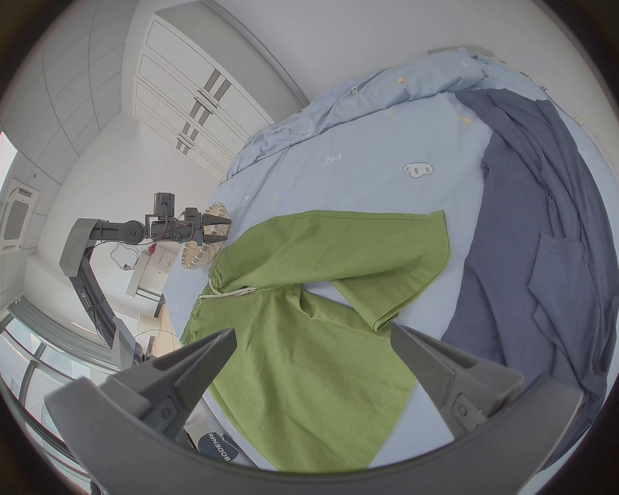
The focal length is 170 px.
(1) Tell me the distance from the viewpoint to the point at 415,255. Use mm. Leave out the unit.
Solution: 169
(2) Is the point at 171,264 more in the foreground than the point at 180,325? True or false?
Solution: false
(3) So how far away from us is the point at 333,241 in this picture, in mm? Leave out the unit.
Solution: 259
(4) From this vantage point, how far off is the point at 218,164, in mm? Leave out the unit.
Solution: 1812
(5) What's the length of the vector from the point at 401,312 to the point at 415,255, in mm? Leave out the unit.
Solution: 67
